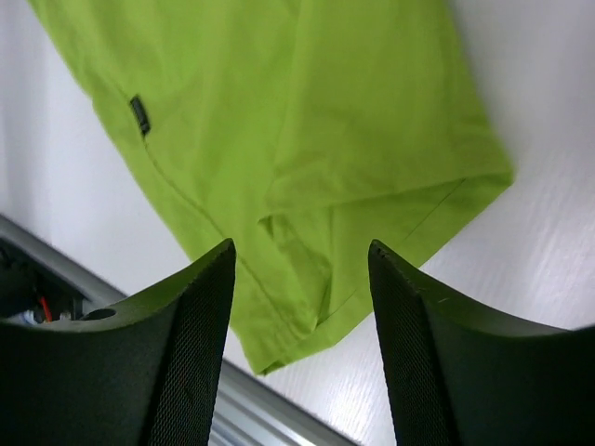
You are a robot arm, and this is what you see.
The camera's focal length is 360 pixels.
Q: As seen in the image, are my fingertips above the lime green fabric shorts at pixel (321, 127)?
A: No.
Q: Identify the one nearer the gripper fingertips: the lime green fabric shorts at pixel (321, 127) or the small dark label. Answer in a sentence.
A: The lime green fabric shorts, it's closer.
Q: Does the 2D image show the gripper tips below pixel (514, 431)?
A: No.
